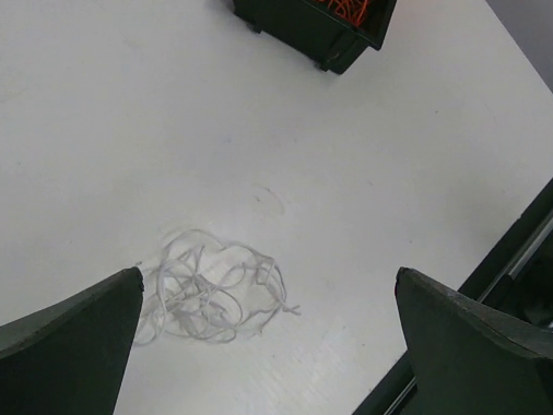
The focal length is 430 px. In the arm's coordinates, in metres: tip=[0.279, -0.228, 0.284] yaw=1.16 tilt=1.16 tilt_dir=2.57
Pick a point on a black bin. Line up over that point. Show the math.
Black bin: pixel (273, 2)
Going straight down, the gripper lands at: (168, 314)
Offset right in the image ≈ 0.079 m
Offset up in the image ≈ 0.316 m
Image right, in the arm's axes = (cos(yaw), sin(yaw)) = (cos(1.16), sin(1.16)) = (0.399, 0.917)
Image up, in the arm's axes = (-sin(yaw), cos(yaw)) = (-0.917, 0.399)
Move = offset right × image right + offset up × image up = 0.079 × (0.399, 0.917) + 0.316 × (-0.917, 0.399) = (-0.258, 0.199) m
Target = tip + move = (0.279, -0.228) + (-0.258, 0.199) = (0.021, -0.029) m
Length of the move = √((-0.258)² + 0.199²) = 0.326 m
Lined up to begin with (within 0.02 m)? 0.326 ≥ 0.02, so no
